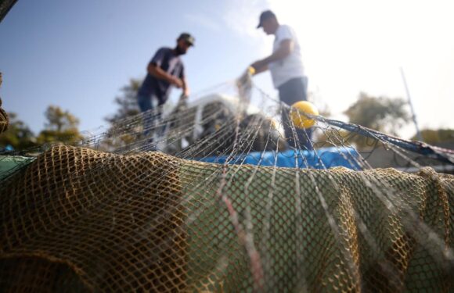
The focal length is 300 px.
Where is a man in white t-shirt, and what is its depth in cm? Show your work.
Position in the image: (285, 73)
Edges: (269, 10), (300, 146)
Apparent size = sqrt((300 - 269)^2 + (146 - 10)^2) = 139 px
Physical size ≈ 149.4 cm
Depth = focal length * physical size / apparent size = 300 * 149.4 / 139 = 322.4 cm
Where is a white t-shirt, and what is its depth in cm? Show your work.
Position in the image: (289, 61)
Edges: (285, 82), (287, 26)
Apparent size = sqrt((287 - 285)^2 + (82 - 26)^2) = 56 px
Physical size ≈ 60.7 cm
Depth = focal length * physical size / apparent size = 300 * 60.7 / 56 = 325.2 cm
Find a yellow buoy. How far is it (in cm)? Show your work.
Position in the image: (300, 116)
Edges: (301, 127), (304, 101)
Apparent size = sqrt((304 - 301)^2 + (127 - 101)^2) = 26 px
Physical size ≈ 22.1 cm
Depth = focal length * physical size / apparent size = 300 * 22.1 / 26 = 255.0 cm
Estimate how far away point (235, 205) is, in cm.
134.2
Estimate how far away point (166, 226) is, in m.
1.255
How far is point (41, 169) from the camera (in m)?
1.394
